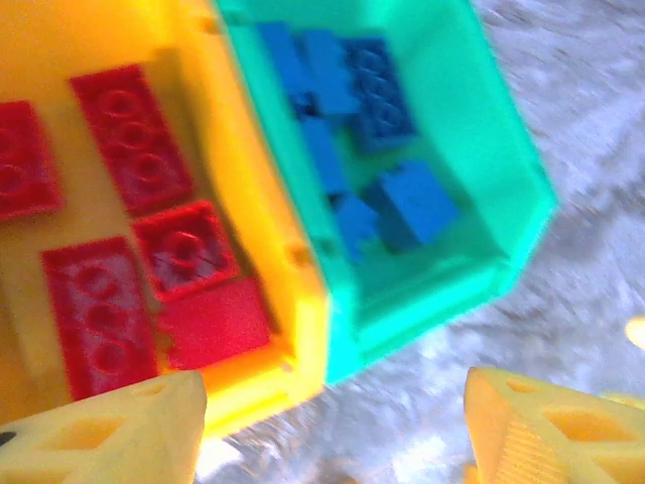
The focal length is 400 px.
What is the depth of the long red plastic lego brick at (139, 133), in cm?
17.4
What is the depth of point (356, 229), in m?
0.192
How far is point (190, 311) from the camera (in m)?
0.161
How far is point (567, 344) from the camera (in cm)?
26.8
